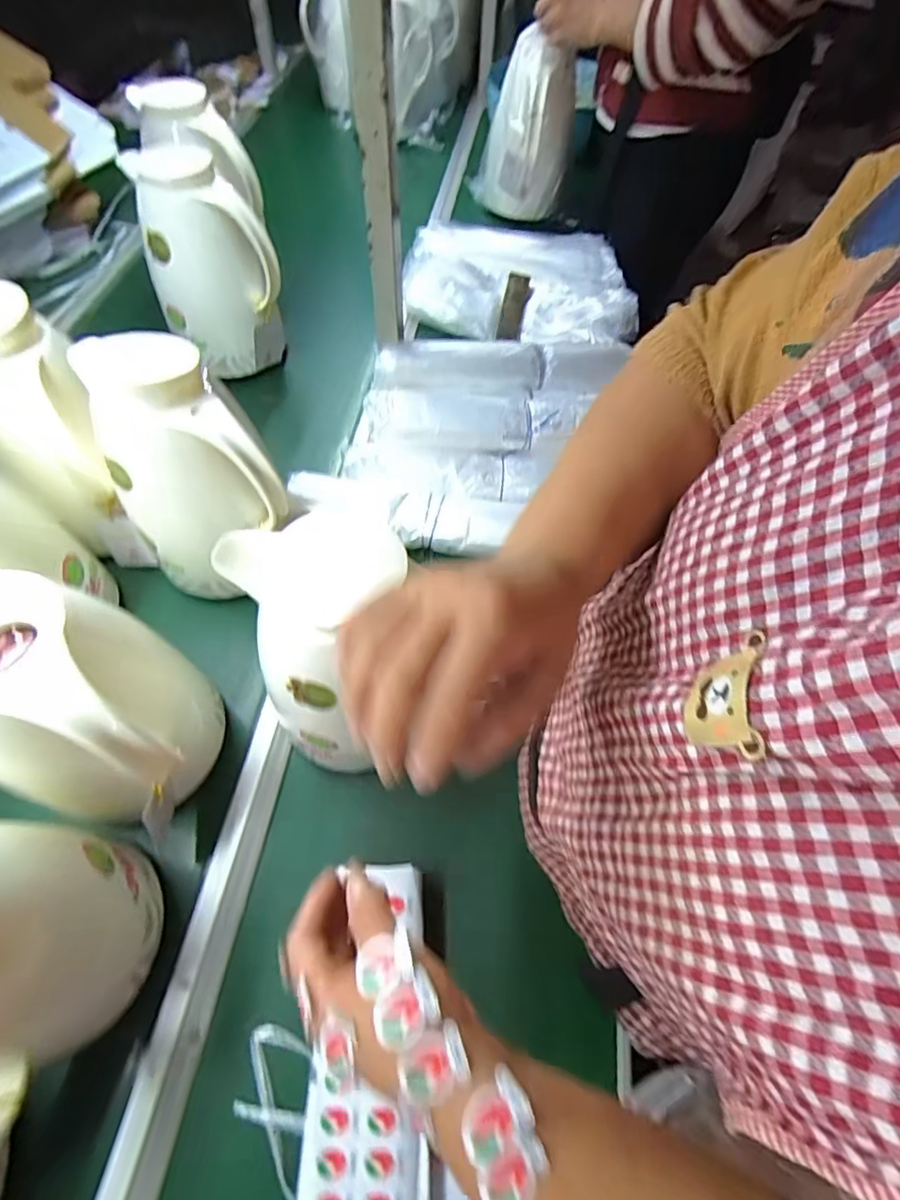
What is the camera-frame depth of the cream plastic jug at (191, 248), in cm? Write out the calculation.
Edges: (177, 144), (245, 378)
True span parallel to the image plane ~ 34.4 cm
Span in pixels = sqrt((245 - 177)**2 + (378 - 144)**2) = 244 px
Focal length ~ 530 px
Distance = focal length * true span / span in pixels = 530 * 34.4 / 244 = 74.7 cm
